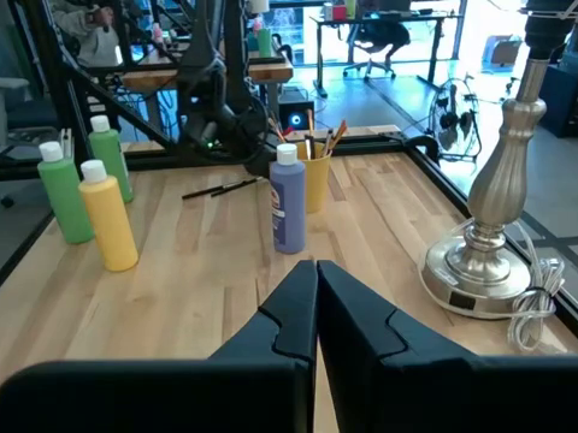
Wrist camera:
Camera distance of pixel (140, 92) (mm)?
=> Pixel (140, 92) sits about 1650 millimetres away.
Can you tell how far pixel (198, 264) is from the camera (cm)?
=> It's about 57.9 centimetres away.
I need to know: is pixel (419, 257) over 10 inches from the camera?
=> yes
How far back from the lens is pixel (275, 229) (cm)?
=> Maybe 58.8 centimetres.
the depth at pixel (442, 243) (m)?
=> It's about 0.541 metres away.
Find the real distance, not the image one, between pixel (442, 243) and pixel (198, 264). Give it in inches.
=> Close to 13.8 inches.
